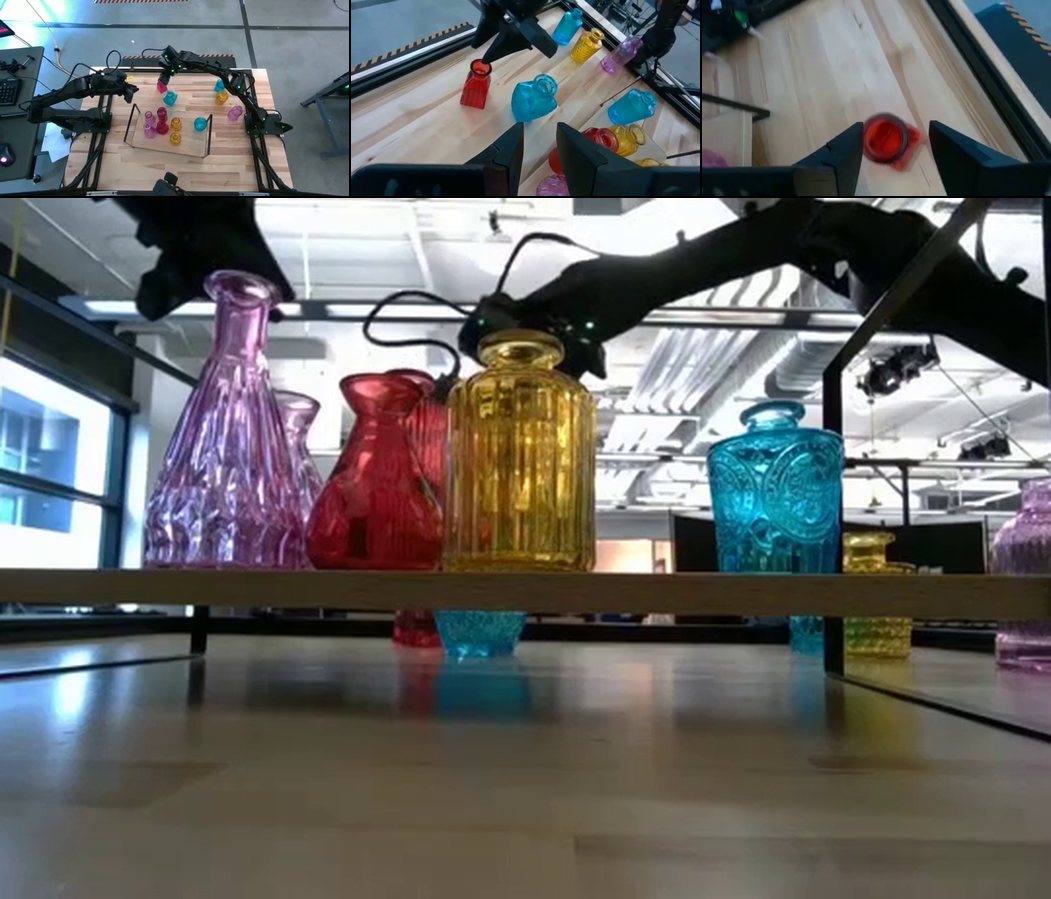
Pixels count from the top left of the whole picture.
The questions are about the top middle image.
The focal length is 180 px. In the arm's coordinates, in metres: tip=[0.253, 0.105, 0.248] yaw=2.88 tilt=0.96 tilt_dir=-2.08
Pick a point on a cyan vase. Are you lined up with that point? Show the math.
Cyan vase: at (534, 98)
Where the gripper would land, going straight down: (485, 184)
Error right in the picture ≈ 0.058 m
Error up in the picture ≈ 0.130 m
Picture right, in the arm's axes = (cos(yaw), sin(yaw)) = (cos(2.88), sin(2.88)) = (-0.966, 0.259)
Picture up, in the arm's axes = (-sin(yaw), cos(yaw)) = (-0.259, -0.966)
Move = error right * picture right + error up * picture up = 0.058 * (-0.966, 0.259) + 0.130 * (-0.259, -0.966) = (-0.090, -0.111) m
Goal = tip + move = (0.253, 0.105) + (-0.090, -0.111) = (0.163, -0.006) m
Length of the move = sqrt((-0.090)^2 + (-0.111)^2) = 0.143 m
Lined up (within 0.02 m)? 0.143 >= 0.02, so no
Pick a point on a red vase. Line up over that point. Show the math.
Red vase: at (476, 84)
Where the gripper would land, going straight down: (485, 184)
Error right in the picture ≈ -0.046 m
Error up in the picture ≈ 0.152 m
Picture right, in the arm's axes = (cos(yaw), sin(yaw)) = (cos(2.88), sin(2.88)) = (-0.966, 0.259)
Picture up, in the arm's axes = (-sin(yaw), cos(yaw)) = (-0.259, -0.966)
Move = error right * picture right + error up * picture up = -0.046 * (-0.966, 0.259) + 0.152 * (-0.259, -0.966) = (0.005, -0.159) m
Goal = tip + move = (0.253, 0.105) + (0.005, -0.159) = (0.258, -0.054) m
Length of the move = sqrt(0.005^2 + (-0.159)^2) = 0.159 m
Lined up to begin with (within 0.02 m)? 0.159 >= 0.02, so no
